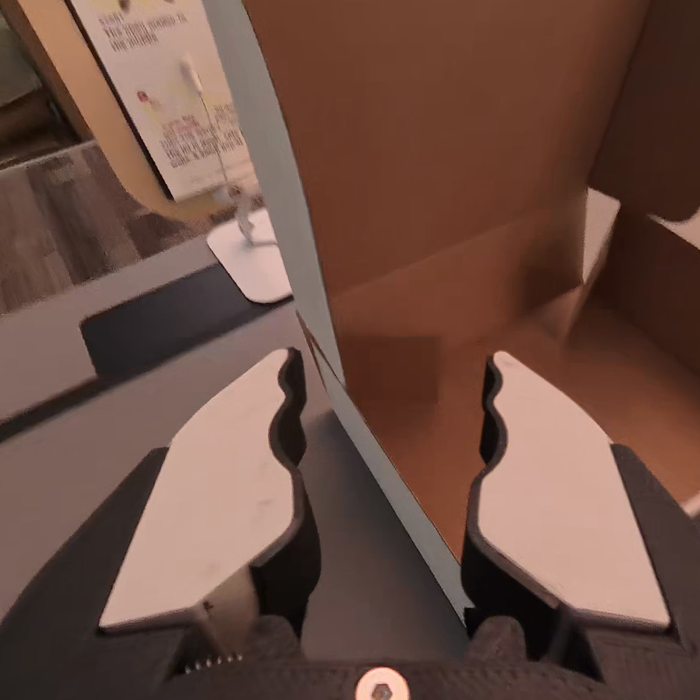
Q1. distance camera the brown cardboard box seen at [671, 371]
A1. Around 38.9 cm.

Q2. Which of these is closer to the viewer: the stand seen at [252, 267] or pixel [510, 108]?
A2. Pixel [510, 108] is closest.

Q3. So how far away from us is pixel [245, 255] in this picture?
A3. Its depth is about 57.2 cm.

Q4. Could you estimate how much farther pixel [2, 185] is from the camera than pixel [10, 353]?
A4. by 180.7 cm

